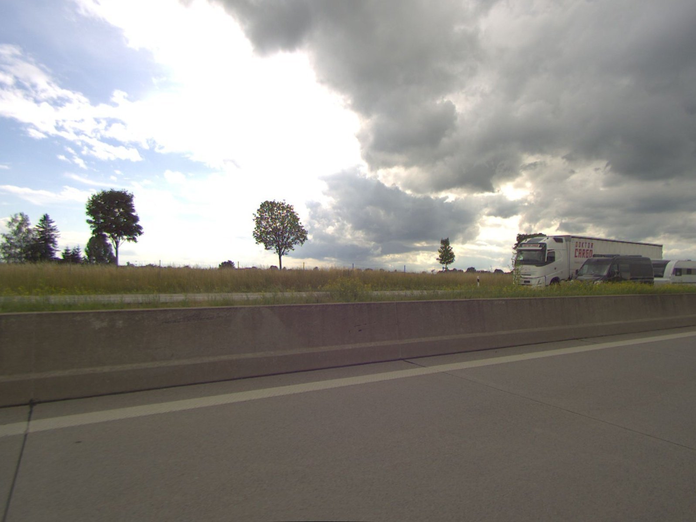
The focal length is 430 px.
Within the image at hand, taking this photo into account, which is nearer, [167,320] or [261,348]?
[167,320]

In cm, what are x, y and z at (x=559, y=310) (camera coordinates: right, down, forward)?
(469, 107, 980)

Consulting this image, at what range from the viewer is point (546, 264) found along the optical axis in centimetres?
3093

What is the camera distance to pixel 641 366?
22.4ft

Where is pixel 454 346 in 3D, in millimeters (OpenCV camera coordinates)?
(1888, 1460, 7760)

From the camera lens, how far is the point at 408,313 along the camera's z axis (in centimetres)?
730

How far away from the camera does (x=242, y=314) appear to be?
5.73 meters

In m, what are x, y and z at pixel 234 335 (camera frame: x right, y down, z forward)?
(-1.51, 0.95, 5.60)

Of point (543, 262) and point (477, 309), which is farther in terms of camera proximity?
point (543, 262)

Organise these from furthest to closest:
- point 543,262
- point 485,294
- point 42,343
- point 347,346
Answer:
point 543,262, point 485,294, point 347,346, point 42,343

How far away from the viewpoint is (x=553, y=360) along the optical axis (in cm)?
709

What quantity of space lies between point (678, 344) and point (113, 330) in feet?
33.5

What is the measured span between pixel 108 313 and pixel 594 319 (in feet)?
33.9

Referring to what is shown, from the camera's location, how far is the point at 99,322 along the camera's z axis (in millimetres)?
4728

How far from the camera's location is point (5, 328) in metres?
4.24

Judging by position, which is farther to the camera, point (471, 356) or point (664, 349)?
point (664, 349)

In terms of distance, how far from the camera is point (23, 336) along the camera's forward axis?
169 inches

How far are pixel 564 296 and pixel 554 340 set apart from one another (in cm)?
137

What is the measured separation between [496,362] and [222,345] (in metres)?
4.14

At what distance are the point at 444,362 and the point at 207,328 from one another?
3.57m

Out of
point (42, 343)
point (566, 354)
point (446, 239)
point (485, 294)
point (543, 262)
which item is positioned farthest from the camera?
point (446, 239)

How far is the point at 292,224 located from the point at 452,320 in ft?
103

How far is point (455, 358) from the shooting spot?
7054 mm
